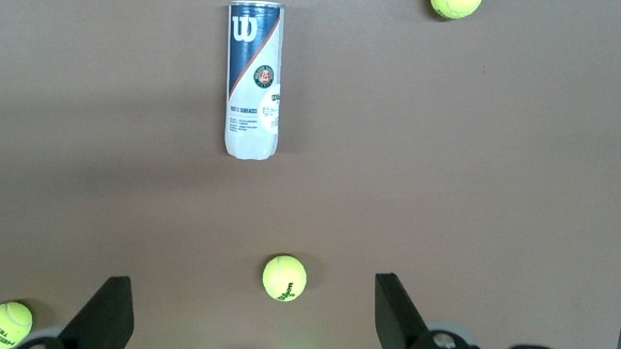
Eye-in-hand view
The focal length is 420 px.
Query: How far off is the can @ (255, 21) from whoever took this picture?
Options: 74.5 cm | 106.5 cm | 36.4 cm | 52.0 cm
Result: 52.0 cm
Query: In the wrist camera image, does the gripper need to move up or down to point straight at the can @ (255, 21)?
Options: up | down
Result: up
